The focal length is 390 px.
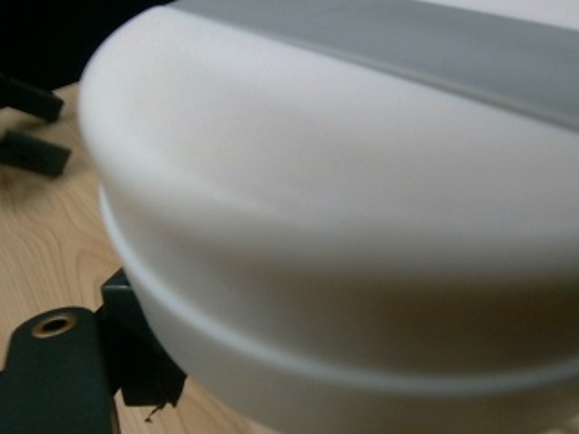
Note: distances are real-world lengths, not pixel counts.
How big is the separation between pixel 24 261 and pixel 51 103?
0.174 meters

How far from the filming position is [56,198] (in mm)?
287

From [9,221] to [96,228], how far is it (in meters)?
0.065

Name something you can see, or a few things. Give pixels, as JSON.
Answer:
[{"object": "container", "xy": [377, 225]}]

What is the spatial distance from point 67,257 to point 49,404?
0.211m

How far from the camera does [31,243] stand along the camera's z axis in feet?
0.842

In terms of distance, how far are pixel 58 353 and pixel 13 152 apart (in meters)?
0.262

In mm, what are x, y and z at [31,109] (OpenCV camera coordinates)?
(-218, -92, 353)

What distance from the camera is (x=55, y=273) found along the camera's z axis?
0.770 feet

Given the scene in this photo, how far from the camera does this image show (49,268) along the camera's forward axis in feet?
0.782

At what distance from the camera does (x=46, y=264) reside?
0.241 meters

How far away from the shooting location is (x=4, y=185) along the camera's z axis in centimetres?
30.5

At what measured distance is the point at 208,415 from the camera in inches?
6.41

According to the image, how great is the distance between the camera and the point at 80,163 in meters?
0.315

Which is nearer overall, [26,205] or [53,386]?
[53,386]

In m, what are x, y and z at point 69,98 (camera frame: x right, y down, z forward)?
(-0.215, -0.117, 0.406)
